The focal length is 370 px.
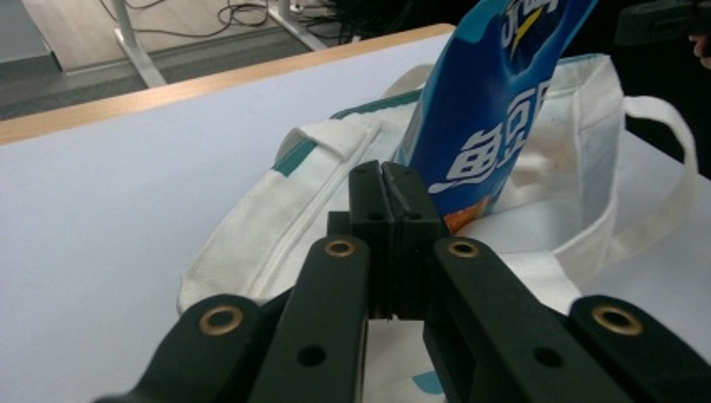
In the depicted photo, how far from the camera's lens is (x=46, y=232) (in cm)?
26.7

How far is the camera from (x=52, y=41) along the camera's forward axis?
1.49 metres

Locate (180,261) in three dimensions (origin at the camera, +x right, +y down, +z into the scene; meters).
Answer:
(-0.131, 0.044, 0.270)

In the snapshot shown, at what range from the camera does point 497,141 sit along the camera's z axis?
0.568ft

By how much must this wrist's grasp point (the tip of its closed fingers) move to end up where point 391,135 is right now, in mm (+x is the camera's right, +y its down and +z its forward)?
(12, -43, 111)

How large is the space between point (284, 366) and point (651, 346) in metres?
0.05

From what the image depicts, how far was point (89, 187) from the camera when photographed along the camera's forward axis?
30.0cm

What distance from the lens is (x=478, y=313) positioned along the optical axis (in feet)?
0.20

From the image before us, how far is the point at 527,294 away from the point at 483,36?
0.334 feet

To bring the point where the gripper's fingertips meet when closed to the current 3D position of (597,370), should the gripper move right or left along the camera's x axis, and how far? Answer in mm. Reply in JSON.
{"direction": "right", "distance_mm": 23}

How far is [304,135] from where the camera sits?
20.6 centimetres

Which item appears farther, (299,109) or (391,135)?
(299,109)

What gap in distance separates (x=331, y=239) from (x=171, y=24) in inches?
82.21

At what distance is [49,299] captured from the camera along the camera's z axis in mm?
237

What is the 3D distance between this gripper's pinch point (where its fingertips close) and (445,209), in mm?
91

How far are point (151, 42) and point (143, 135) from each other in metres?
1.60

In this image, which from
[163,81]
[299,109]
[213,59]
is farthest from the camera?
[213,59]

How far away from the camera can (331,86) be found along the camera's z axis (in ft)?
1.49

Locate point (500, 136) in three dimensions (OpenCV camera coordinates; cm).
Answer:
(6.8, -3.1, 17.1)

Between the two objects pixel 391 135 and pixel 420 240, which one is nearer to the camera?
pixel 420 240

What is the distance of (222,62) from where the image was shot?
5.362 feet

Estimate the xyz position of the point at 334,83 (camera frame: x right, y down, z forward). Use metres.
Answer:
(-0.027, -0.150, 0.460)

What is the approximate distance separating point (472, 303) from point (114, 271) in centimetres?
27.5

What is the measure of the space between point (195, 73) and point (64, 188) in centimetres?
143.5

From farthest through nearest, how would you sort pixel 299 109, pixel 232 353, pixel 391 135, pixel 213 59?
1. pixel 213 59
2. pixel 299 109
3. pixel 391 135
4. pixel 232 353

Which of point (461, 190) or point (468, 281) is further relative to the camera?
point (461, 190)

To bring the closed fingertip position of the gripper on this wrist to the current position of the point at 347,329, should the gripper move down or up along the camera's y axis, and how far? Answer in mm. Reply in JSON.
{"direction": "down", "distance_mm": 18}
